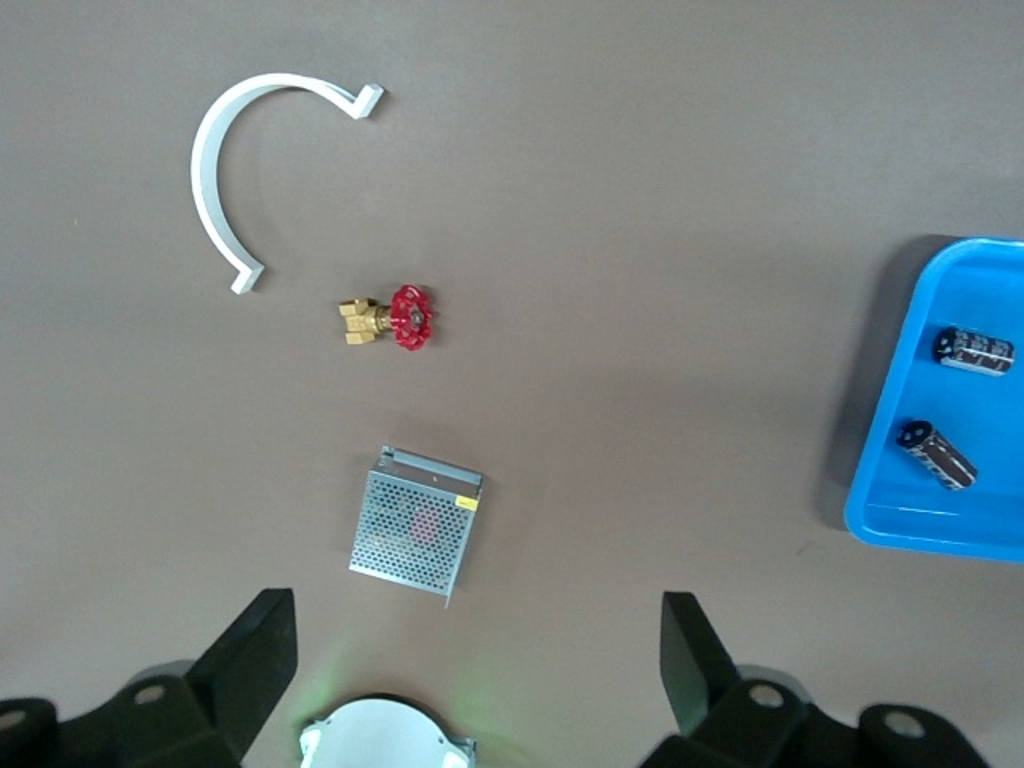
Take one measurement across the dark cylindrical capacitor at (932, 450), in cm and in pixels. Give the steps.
Real span ≈ 6.6 cm
Edge pixels: (906, 426), (968, 484)
Span in the image = sqrt((968 - 906)^2 + (484 - 426)^2) = 85 px
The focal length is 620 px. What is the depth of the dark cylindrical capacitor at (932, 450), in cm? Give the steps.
Distance = focal length * real span / span in the image = 620 * 6.6 / 85 = 48.1 cm
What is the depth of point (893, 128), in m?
0.452
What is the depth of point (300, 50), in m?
0.463
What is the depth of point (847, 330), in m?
0.505
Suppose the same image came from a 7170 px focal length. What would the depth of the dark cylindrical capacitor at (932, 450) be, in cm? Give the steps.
Distance = focal length * real span / span in the image = 7170 * 6.6 / 85 = 556.7 cm
